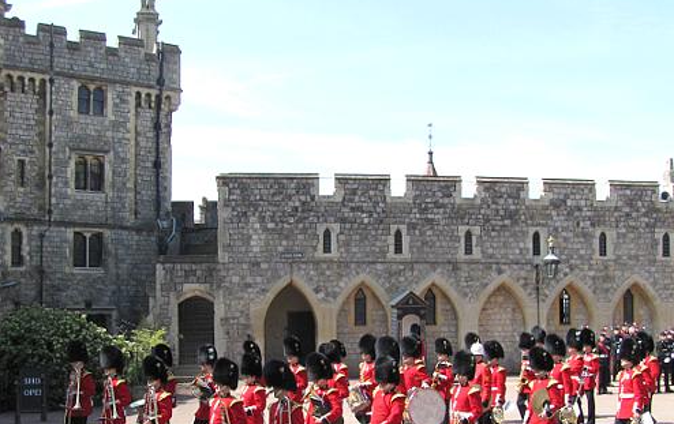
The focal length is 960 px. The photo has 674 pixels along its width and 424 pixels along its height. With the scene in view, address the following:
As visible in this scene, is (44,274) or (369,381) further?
(44,274)

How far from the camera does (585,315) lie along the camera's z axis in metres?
30.2

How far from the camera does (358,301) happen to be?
95.9 ft

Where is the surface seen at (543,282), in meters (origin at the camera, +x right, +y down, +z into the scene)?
(6.36, 2.19, 29.57)

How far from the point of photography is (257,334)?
28.1 m

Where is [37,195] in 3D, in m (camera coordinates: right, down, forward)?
(-9.76, -0.53, 31.27)

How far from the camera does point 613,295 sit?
29.8 meters

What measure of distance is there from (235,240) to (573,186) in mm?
10661

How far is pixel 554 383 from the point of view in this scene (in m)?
12.0

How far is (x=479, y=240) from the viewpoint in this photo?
96.7 ft

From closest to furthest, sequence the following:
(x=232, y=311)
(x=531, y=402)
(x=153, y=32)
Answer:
1. (x=531, y=402)
2. (x=232, y=311)
3. (x=153, y=32)

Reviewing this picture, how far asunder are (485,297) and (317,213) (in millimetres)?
5768

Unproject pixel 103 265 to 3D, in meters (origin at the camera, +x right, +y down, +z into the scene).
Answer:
(-7.78, 1.77, 31.80)

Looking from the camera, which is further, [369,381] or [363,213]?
[363,213]

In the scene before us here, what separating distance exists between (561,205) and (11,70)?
18.0m

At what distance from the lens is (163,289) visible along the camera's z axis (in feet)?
91.4

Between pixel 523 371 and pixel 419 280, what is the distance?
16001 millimetres

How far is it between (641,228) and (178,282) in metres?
14.5

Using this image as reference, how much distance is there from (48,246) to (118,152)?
3.99 meters

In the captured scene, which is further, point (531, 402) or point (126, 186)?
point (126, 186)

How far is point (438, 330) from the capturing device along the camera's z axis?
2949 centimetres

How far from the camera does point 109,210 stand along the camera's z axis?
3230cm

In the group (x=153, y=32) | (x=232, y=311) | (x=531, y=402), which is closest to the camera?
(x=531, y=402)
